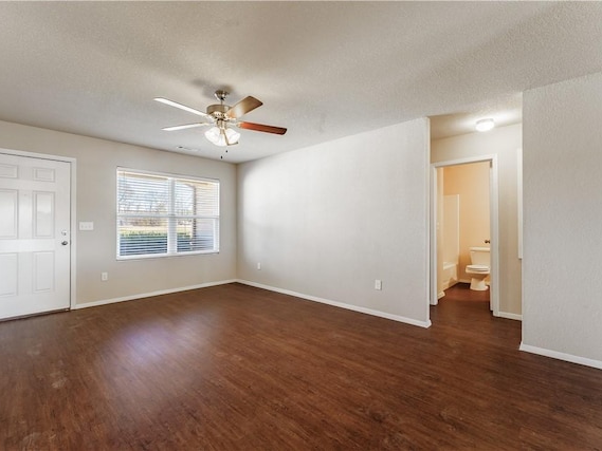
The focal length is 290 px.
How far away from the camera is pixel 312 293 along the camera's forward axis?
4.71m

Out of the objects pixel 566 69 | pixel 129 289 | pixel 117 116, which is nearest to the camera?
pixel 566 69

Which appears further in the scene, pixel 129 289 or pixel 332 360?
pixel 129 289

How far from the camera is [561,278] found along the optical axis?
269 centimetres

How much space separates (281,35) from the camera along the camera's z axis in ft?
6.38

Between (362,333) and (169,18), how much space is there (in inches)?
130

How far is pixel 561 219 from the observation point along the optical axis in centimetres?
269

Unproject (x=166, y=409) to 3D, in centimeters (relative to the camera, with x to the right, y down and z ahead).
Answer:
(-89, 122, 186)

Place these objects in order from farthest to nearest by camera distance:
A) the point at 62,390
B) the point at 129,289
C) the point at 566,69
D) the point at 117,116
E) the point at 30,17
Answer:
the point at 129,289 > the point at 117,116 > the point at 566,69 > the point at 62,390 > the point at 30,17

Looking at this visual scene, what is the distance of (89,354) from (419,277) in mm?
3578

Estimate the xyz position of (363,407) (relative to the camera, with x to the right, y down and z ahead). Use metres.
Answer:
(0.41, 1.21, 1.93)

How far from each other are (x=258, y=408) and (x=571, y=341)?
276 centimetres

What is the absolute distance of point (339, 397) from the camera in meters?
2.03

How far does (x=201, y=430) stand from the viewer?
1679mm

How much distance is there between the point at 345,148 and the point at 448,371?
3.03 metres

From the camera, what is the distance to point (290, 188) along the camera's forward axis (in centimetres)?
505

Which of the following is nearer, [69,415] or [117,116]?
[69,415]

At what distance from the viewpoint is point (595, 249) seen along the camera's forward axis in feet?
8.35

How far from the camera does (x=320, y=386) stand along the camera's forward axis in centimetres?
218

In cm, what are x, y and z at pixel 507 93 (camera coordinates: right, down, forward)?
(201, -129, 291)

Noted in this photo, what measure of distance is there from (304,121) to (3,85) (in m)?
2.99

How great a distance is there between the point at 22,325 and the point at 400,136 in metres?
5.19

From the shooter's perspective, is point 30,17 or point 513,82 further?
point 513,82
